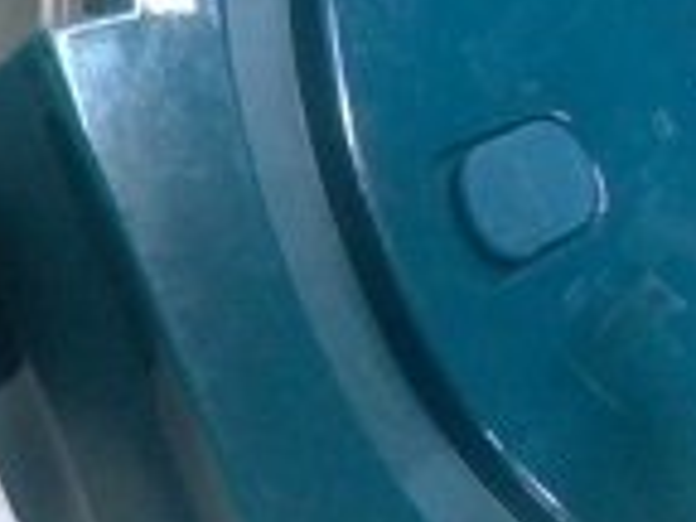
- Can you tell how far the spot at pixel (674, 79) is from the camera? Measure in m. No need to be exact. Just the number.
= 0.13
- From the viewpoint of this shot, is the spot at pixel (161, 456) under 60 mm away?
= nope
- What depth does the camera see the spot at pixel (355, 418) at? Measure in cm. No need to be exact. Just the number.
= 8
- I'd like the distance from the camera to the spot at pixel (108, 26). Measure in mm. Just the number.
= 76
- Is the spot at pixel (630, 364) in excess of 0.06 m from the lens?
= yep
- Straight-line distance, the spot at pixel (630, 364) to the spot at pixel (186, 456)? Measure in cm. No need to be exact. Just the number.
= 5
